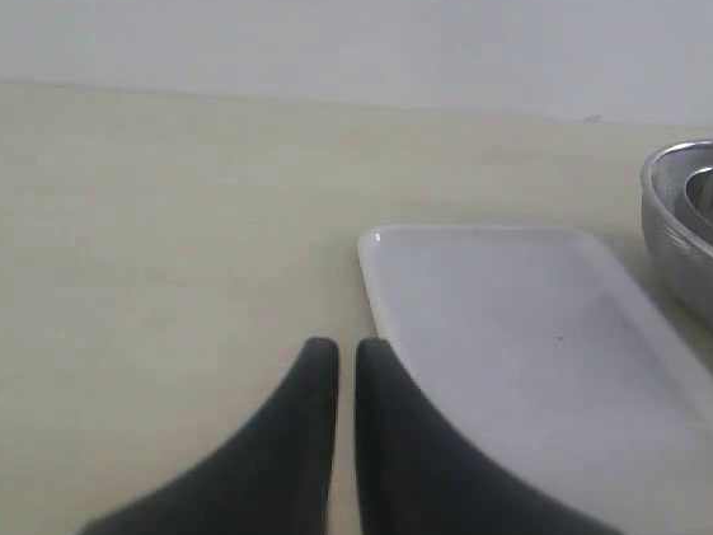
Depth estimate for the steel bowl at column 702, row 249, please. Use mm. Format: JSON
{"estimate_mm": 344}

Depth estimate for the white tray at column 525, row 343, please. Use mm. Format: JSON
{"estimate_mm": 370}

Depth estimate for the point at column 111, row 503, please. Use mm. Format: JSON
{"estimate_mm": 264}

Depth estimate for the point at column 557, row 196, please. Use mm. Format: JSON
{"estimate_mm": 529}

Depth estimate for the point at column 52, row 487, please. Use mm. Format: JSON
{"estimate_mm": 268}

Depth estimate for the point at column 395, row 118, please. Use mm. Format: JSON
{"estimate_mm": 629}

